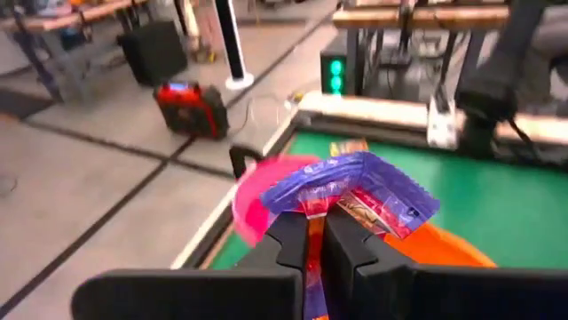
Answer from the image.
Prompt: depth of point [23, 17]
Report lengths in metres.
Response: 2.70 metres

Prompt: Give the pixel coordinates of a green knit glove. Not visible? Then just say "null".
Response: null

